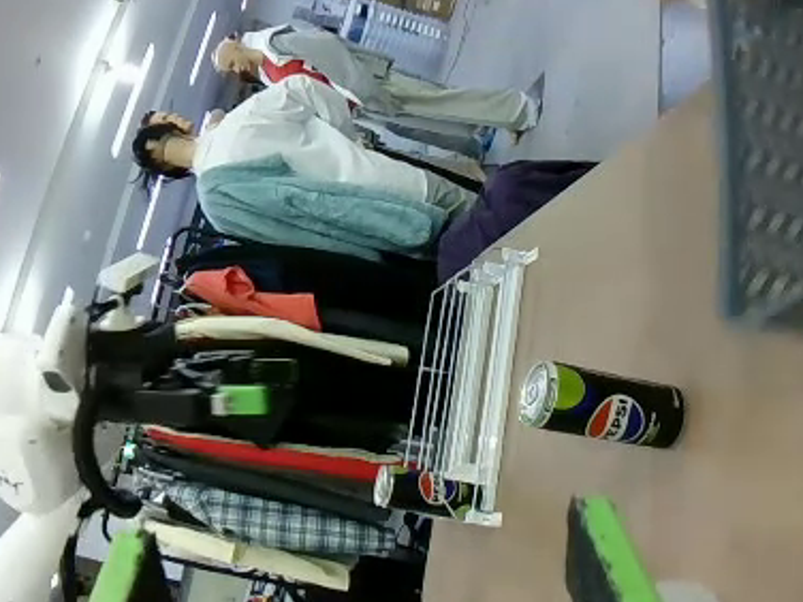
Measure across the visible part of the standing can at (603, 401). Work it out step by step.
Actual size ≈ 5.4 cm
Opposite edges: (596, 438), (609, 374)
Size in pixels = sqrt((609 - 596)^2 + (438 - 374)^2) = 65 px
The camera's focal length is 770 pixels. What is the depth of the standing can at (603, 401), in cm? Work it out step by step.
Distance from the camera = focal length * actual size / size in pixels = 770 * 5.4 / 65 = 64.0 cm
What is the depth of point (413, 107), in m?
3.461
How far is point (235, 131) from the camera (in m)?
2.248
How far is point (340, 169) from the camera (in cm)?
223.6
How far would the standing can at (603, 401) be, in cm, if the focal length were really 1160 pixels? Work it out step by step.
Distance from the camera = focal length * actual size / size in pixels = 1160 * 5.4 / 65 = 96.4 cm
